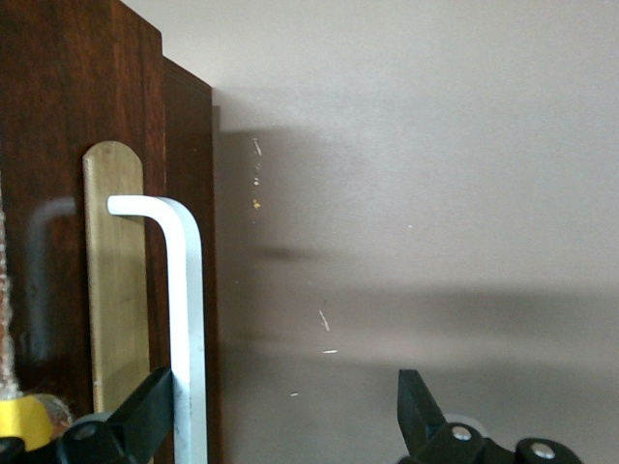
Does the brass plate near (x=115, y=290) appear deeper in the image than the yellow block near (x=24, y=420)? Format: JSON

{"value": true}

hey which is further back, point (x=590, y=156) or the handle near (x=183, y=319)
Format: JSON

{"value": "point (x=590, y=156)"}

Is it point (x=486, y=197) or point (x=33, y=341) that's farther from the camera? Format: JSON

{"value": "point (x=486, y=197)"}

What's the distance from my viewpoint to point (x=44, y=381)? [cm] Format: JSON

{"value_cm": 12.8}

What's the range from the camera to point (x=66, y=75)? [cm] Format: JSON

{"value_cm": 13.9}

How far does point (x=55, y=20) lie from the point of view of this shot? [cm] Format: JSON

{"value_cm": 13.6}

